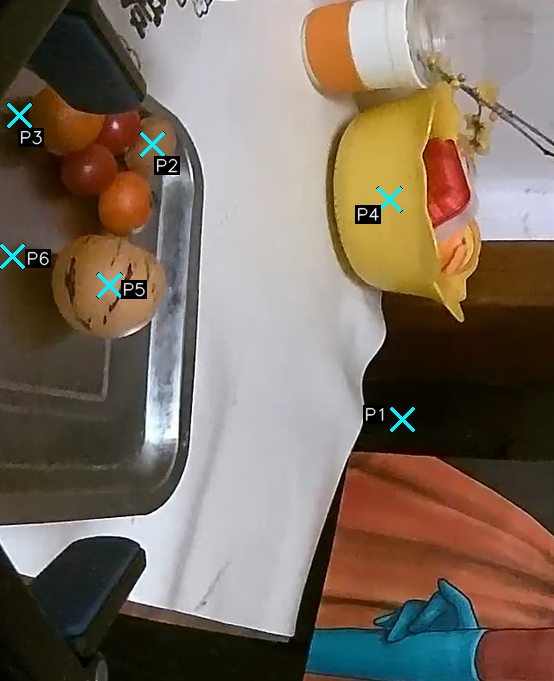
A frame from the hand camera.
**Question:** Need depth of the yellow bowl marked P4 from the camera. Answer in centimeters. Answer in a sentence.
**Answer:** It's 50.0cm away.

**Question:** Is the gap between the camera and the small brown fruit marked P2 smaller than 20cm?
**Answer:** No.

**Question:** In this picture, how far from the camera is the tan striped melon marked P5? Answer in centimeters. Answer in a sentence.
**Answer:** That's 24.9cm.

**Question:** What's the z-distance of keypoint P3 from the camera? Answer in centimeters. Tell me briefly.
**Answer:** Around 24.5cm.

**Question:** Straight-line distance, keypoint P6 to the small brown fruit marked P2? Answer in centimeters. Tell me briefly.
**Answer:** Estimated: 9.4cm.

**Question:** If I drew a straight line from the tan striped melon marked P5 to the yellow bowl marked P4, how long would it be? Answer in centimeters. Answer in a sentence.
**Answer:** The distance is about 30.7cm.

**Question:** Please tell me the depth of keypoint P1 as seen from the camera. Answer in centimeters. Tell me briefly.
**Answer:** Around 85.6cm.

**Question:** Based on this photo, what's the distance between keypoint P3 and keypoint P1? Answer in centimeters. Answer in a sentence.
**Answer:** The distance is about 69.7cm.

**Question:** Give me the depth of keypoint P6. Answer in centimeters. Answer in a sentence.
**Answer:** It's 24.6cm away.

